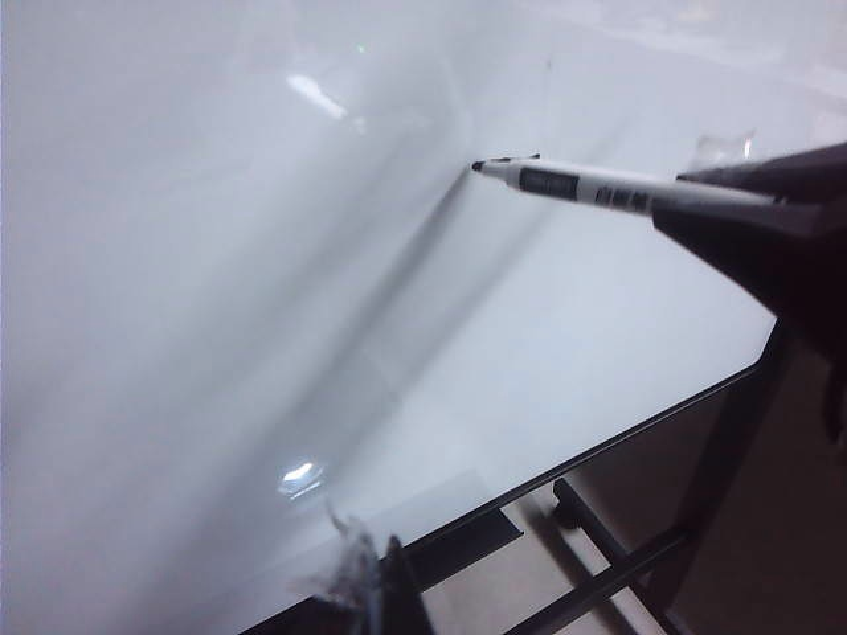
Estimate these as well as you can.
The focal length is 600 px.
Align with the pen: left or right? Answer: Right, as far as I can tell.
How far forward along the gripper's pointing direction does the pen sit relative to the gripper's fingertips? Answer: 17.7 cm more.
